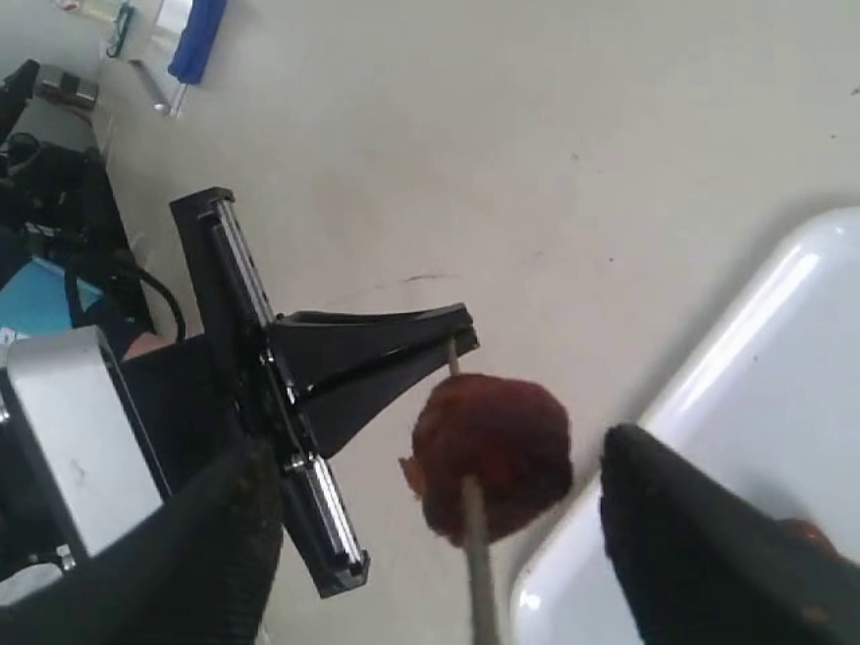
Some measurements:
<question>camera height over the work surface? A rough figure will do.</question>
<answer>Approximately 288 mm</answer>
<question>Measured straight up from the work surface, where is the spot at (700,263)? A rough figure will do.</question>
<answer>Approximately 0 mm</answer>
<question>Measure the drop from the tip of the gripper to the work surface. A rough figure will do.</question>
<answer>Approximately 206 mm</answer>
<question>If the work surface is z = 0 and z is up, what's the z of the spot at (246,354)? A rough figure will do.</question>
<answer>Approximately 196 mm</answer>
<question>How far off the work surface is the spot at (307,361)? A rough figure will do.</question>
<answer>Approximately 181 mm</answer>
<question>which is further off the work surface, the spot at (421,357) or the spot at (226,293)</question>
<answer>The spot at (226,293)</answer>
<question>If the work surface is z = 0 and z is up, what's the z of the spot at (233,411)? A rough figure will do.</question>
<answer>Approximately 193 mm</answer>
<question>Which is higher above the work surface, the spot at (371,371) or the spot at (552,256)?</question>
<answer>The spot at (371,371)</answer>
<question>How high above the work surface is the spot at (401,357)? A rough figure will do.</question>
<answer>Approximately 155 mm</answer>
